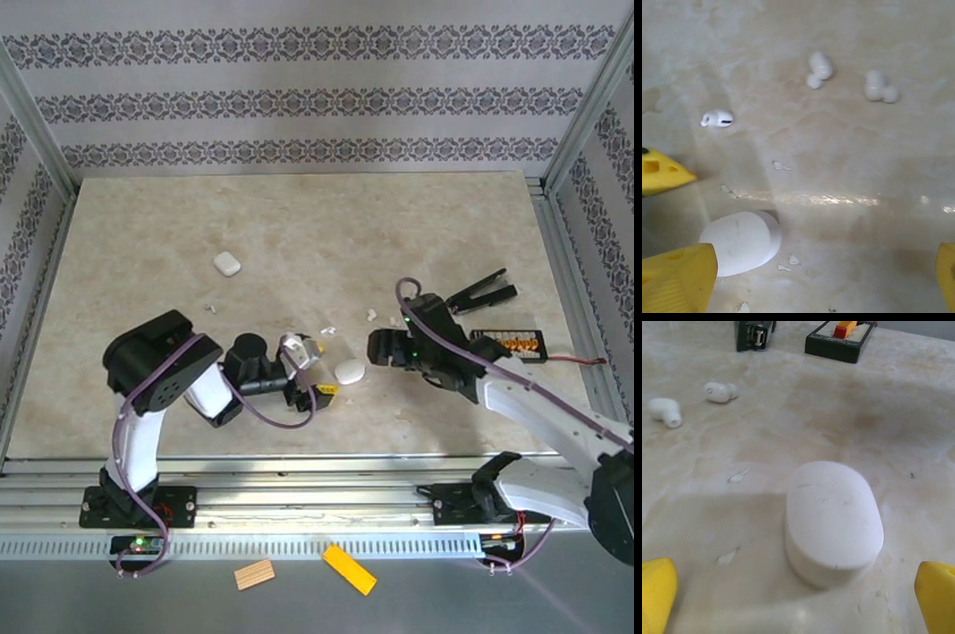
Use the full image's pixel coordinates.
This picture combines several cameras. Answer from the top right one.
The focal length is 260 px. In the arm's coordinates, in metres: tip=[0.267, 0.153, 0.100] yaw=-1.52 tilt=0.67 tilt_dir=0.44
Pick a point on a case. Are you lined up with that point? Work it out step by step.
Case: pixel (740, 241)
Spot straight below the gripper: (862, 229)
Offset right in the image ≈ -0.078 m
Offset up in the image ≈ -0.007 m
Image right, in the arm's axes = (cos(yaw), sin(yaw)) = (cos(-1.52), sin(-1.52)) = (0.051, -0.999)
Image up, in the arm's axes = (-sin(yaw), cos(yaw)) = (0.999, 0.051)
Move = offset right * image right + offset up * image up = -0.078 * (0.051, -0.999) + (-0.007) * (0.999, 0.051) = (-0.011, 0.078) m
New position = tip + move = (0.267, 0.153) + (-0.011, 0.078) = (0.256, 0.231) m
Distance to move = sqrt((-0.011)^2 + 0.078^2) = 0.079 m
Lined up (within 0.02 m)? 0.079 >= 0.02, so no
